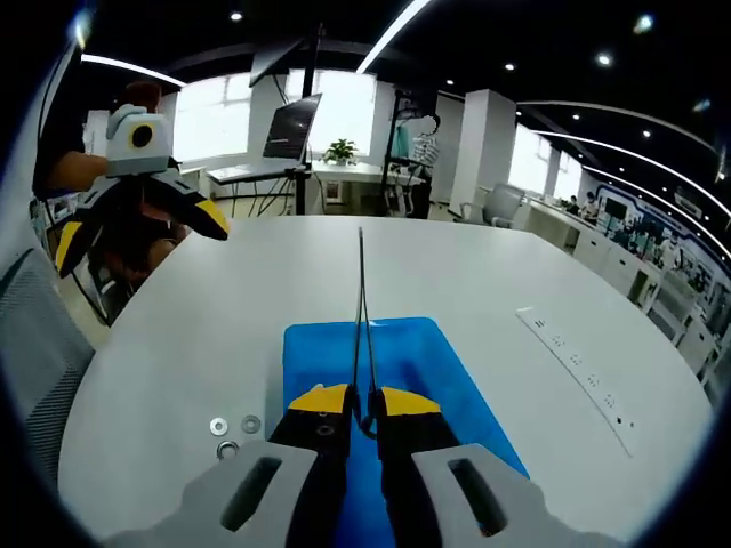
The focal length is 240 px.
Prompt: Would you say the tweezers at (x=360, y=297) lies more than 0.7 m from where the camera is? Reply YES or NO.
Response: NO.

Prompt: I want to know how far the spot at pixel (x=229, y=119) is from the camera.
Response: 3.08 m.

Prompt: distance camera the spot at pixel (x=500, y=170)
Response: 3.49 m.

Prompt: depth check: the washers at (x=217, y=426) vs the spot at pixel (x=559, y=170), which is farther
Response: The spot at pixel (x=559, y=170).

